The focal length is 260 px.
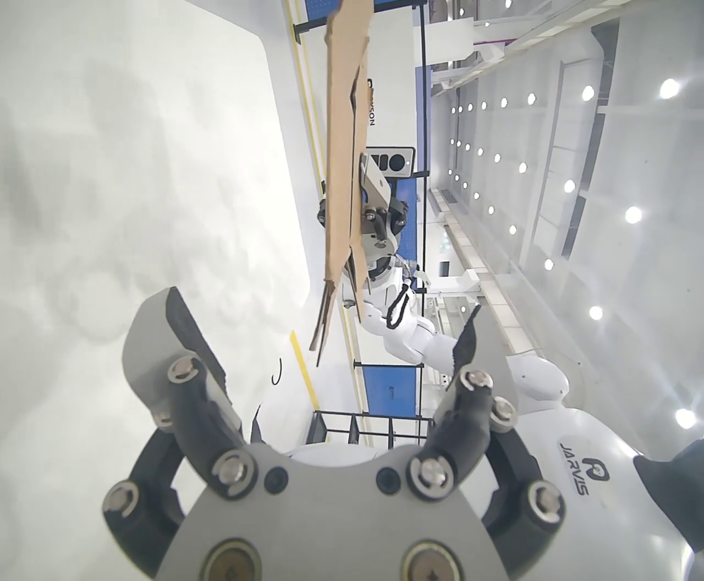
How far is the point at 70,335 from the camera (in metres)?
0.197

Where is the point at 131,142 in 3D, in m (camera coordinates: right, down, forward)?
(-0.202, -0.150, 0.245)

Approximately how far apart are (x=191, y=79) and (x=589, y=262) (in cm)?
520.2

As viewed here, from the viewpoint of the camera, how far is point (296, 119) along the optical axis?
238.8 cm

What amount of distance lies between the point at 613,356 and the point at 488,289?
259.9 cm

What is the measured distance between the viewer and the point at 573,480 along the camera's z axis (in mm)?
313

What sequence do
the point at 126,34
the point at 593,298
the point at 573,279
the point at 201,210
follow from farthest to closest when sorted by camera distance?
the point at 573,279 > the point at 593,298 > the point at 201,210 > the point at 126,34

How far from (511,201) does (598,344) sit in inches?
122.80

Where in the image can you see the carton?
(342, 164)

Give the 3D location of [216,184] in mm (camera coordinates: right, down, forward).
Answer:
(-173, -162, 377)

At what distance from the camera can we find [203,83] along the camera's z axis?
13.46 inches

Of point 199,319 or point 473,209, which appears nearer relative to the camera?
point 199,319

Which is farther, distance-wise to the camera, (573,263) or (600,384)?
(573,263)

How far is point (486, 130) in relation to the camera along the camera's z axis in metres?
5.749

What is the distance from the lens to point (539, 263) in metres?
4.727

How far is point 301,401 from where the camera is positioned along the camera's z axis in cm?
223.7

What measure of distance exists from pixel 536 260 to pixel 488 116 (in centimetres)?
345.9

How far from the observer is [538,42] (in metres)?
3.731
